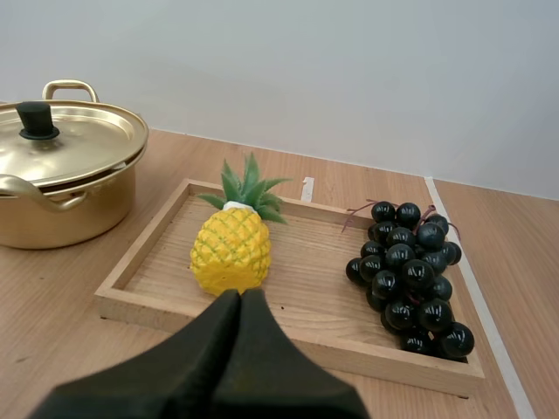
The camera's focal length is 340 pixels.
The camera is separated from point (94, 113) by 0.348 m.
The straight-line distance between point (344, 362) and point (105, 350) is 0.159 m.
The z-distance from the camera to point (312, 278) is 0.286 m.
A straight line from point (283, 77) to point (458, 391) would be 0.372 m long.
From the camera's viewpoint, the farther of point (347, 127) and point (344, 362) is point (347, 127).
distance from point (94, 113) to point (312, 278) is roughly 0.277 m
Comparing point (458, 391) with point (283, 77), the nearer to the camera is point (458, 391).
